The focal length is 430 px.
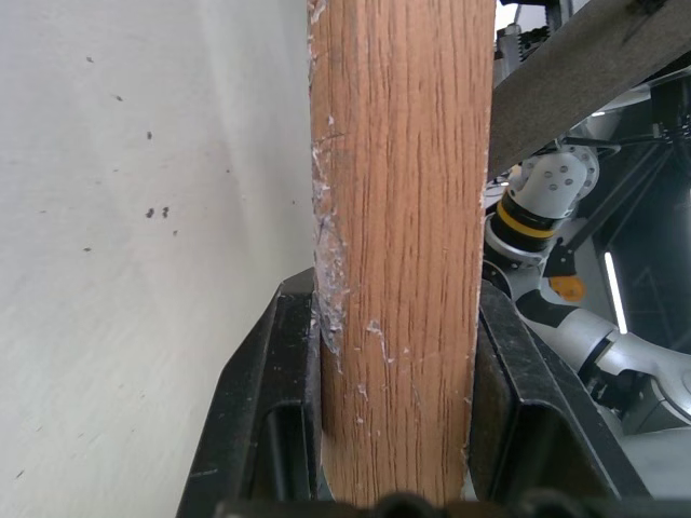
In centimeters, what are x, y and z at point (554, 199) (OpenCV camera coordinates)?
(17.2, -5.1, 35.0)

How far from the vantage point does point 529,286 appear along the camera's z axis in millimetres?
387

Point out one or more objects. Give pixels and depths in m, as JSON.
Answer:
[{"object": "pale table", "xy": [140, 215], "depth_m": 0.155}]

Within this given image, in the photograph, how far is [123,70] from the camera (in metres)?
0.15

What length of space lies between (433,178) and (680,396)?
0.33 metres

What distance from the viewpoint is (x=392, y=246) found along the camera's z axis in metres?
0.06

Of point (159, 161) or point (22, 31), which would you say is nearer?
point (22, 31)

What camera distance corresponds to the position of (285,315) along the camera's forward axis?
7.3 centimetres

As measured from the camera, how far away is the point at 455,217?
63mm

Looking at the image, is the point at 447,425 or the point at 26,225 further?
the point at 26,225

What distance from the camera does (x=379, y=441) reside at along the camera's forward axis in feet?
0.23

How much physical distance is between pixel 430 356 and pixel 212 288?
5.70 inches

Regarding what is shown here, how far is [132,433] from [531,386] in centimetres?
13.1

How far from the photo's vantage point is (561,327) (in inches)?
13.52

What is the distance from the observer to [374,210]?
62mm

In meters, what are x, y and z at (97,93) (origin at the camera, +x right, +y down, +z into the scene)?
(-0.083, -0.056, 0.141)

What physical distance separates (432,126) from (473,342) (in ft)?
0.11

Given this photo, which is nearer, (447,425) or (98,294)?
(447,425)
